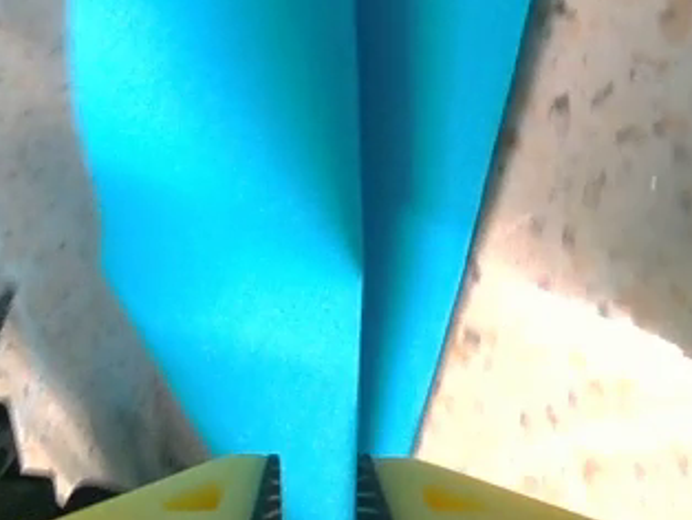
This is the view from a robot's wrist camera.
How far off is the paper plane located at (258, 122) from whoever took this picture?

108 millimeters.

What's the z-distance of the spot at (16, 507) from the camera?

178 millimeters.

Estimate the true distance between the paper plane located at (258, 122) and the spot at (16, 507).

113 millimeters.

